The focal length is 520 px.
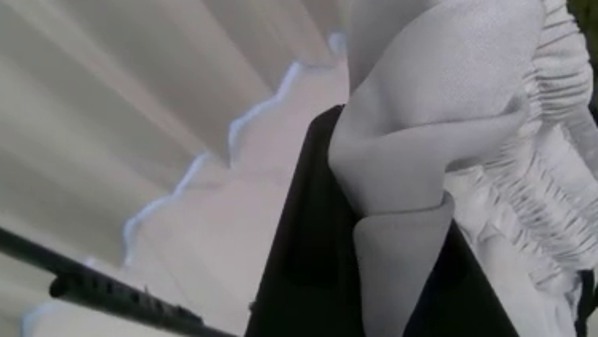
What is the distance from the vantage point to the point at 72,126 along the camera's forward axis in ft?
3.987

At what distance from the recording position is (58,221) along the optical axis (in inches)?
51.42

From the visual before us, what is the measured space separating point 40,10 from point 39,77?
0.492 ft

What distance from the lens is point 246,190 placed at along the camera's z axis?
1432 millimetres

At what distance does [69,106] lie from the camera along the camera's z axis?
3.863ft

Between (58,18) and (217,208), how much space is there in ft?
2.081

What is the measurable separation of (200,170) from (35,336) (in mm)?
632

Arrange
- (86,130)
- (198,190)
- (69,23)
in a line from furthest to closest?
(198,190)
(86,130)
(69,23)

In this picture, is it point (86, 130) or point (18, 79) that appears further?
point (86, 130)

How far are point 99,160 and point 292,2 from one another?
63.7cm

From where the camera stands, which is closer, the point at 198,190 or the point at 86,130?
the point at 86,130

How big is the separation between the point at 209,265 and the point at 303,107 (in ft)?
1.662

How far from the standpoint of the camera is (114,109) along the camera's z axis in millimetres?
1262

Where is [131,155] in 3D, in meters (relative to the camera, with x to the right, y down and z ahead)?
(-0.438, -0.035, 1.374)

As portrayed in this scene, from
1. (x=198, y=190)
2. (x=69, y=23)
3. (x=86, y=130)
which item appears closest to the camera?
(x=69, y=23)

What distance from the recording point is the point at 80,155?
50.43 inches

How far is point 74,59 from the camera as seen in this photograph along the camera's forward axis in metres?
1.119

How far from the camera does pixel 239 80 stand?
144.4 cm

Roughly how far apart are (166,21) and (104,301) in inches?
30.96

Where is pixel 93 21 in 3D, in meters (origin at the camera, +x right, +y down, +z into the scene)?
(-0.432, -0.310, 1.083)

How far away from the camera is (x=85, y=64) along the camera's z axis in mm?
1141

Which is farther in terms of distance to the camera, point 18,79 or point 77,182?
point 77,182

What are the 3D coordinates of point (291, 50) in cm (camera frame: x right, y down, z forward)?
(-2.1, -34.6, 150.4)
